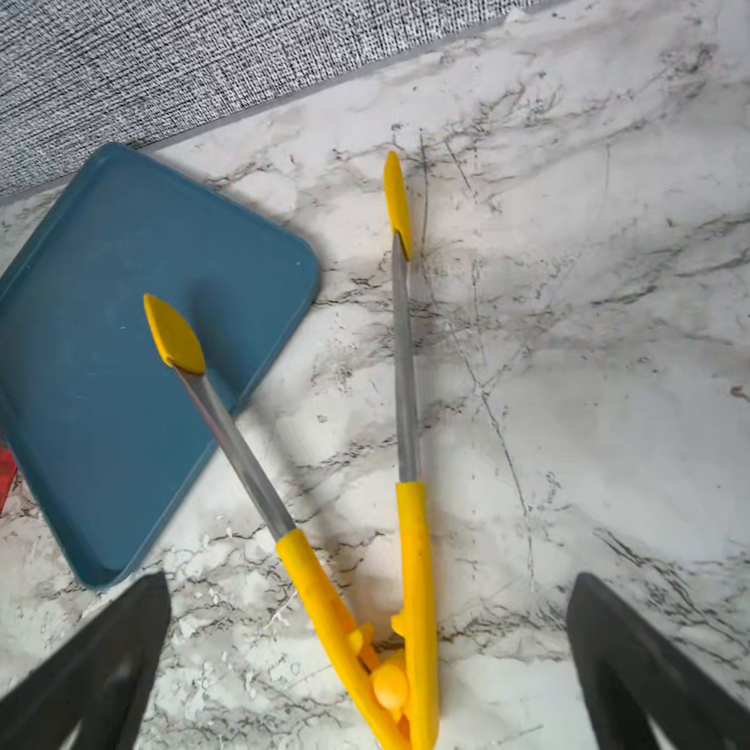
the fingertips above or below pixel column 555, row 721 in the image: above
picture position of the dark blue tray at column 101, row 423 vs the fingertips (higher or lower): higher
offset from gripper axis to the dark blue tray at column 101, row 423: left by 0.22 m; down by 0.10 m
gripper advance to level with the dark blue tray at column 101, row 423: 0.22 m
